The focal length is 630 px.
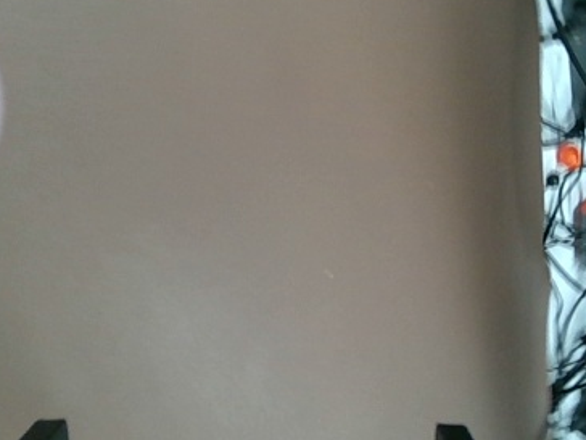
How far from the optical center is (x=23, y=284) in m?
0.366

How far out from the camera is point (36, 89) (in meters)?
0.336

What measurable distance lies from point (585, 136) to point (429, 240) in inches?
10.02

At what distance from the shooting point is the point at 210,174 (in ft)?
1.382

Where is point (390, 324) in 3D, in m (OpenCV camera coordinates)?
(0.094, 0.101, 0.603)

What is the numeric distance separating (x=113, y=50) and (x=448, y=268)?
40.9 centimetres

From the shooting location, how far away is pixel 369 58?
1.560ft

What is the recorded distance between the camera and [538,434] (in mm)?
922

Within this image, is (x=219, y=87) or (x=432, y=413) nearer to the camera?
(x=219, y=87)

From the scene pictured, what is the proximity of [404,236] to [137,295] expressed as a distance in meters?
0.261

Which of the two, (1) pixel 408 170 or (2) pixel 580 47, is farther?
(2) pixel 580 47

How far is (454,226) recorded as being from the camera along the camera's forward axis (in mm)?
618

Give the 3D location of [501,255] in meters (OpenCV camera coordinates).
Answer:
(0.233, 0.039, 0.693)

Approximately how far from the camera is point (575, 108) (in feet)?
2.259

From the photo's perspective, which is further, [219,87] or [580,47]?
[580,47]

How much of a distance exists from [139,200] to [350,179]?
0.182m

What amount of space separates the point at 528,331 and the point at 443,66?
418 mm

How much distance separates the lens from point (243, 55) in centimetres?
40.7

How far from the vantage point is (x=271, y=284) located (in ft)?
1.604

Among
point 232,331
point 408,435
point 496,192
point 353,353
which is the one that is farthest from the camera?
point 408,435

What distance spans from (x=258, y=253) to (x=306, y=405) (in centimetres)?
17.4

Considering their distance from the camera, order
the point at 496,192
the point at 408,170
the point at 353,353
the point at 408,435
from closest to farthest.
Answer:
the point at 408,170 → the point at 353,353 → the point at 496,192 → the point at 408,435

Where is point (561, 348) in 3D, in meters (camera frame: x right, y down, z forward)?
(0.379, 0.182, 0.876)
